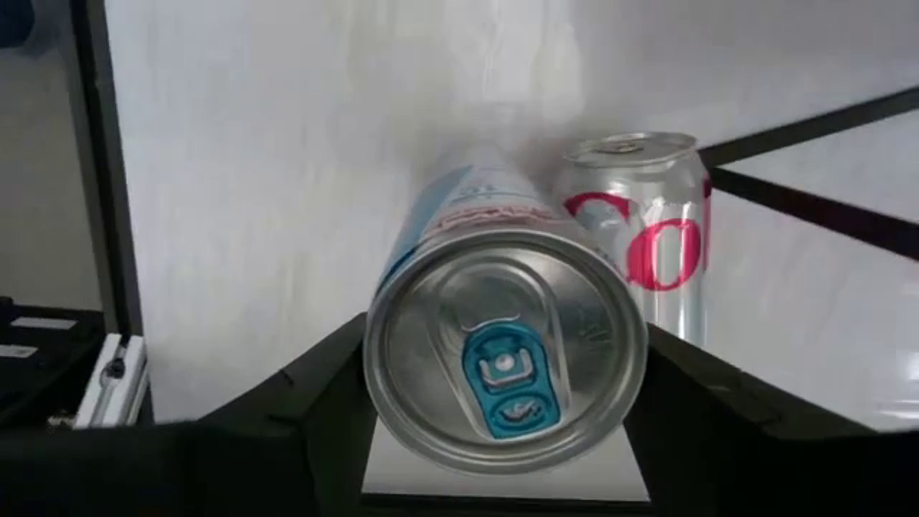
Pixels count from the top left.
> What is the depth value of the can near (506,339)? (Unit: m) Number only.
0.081
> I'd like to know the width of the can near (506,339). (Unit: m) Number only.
0.051
